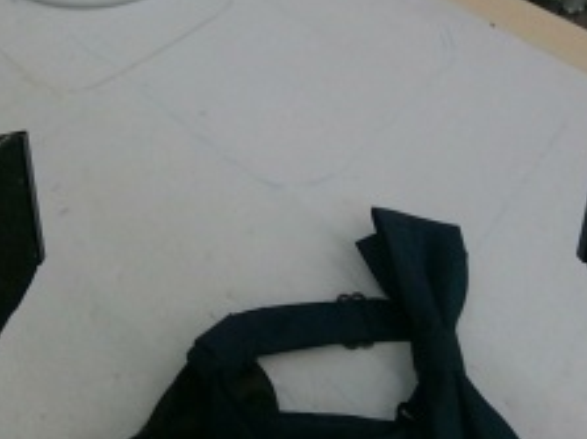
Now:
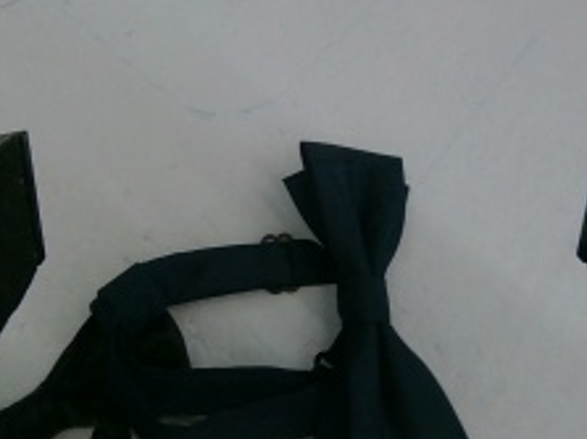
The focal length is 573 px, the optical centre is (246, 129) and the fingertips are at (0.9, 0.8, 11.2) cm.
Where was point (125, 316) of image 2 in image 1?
[223, 361]
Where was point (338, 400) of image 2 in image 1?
out of view
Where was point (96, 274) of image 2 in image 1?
[185, 329]
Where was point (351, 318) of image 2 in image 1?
[428, 370]
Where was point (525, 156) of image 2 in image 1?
[569, 227]
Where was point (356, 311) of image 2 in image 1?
[433, 363]
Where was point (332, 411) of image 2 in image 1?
out of view
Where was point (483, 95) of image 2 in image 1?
[525, 173]
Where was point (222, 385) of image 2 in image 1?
[316, 430]
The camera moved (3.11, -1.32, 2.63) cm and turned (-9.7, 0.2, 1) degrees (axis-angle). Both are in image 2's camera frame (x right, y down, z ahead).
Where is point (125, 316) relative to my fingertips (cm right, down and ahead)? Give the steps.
Same point in image 1: (223, 361)
Lens distortion: small
With the camera's turn undone = (223, 361) rotated by (9.7, -0.2, -1) degrees = (225, 255)
Shift in x = 225 - 125 = 100 px
Pixels from centre = 225 - 246 = -21 px
Depth = (focal length × move right - pixels from centre × move ahead) / shift = (573 × 3.11 - (-21) × 2.63) / 100 = (1782.03 - (-55.23)) / 100 = 1837.26 / 100 = 18.4 cm
Right of the camera = (x - centre x) × depth / focal length = (125 - 246) × 18.4 / 573 = -3.9 cm
Down from the camera = (y - centre y) × depth / focal length = (316 - 129) × 18.4 / 573 = 6.0 cm
From the fingertips = (right, down, depth) - fingertips = (-3.9, 6.0, 18.4) - (0.9, 0.8, 11.2) = (-4.8, 5.2, 7.2) cm
Between the fingers? no
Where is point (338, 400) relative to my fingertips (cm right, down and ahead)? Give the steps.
Same point in image 1: out of view, so can't triangulate
Depth by eye ≈ 18.1 cm
Right of the camera = (x - centre x) × depth / focal length = (338 - 246) × 18.1 / 573 = 2.9 cm
Down from the camera = (y - centre y) × depth / focal length = (400 - 129) × 18.1 / 573 = 8.6 cm
From the fingertips = (right, down, depth) - fingertips = (2.9, 8.6, 18.1) - (0.9, 0.8, 11.2) = (2.0, 7.8, 6.9) cm
Between the fingers? no
